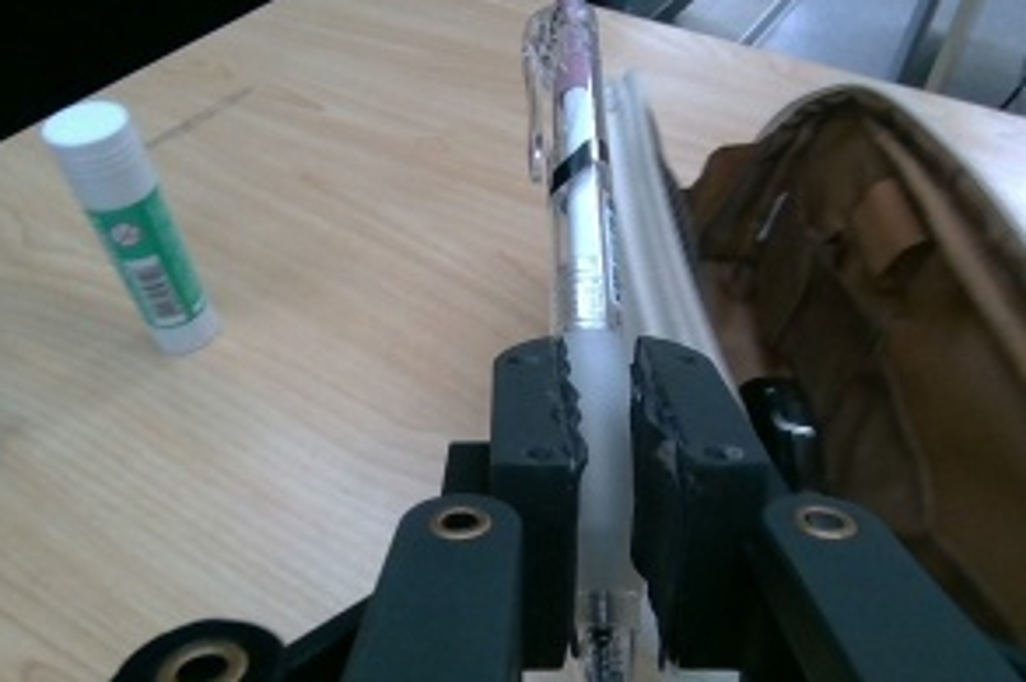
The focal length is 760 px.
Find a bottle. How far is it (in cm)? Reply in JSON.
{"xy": [89, 134], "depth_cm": 23.4}
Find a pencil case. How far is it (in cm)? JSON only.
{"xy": [838, 264], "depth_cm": 24.2}
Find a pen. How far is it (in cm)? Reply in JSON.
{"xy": [611, 645], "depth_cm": 8.7}
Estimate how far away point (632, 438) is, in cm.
9.5
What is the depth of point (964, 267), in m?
0.190
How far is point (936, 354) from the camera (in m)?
0.199
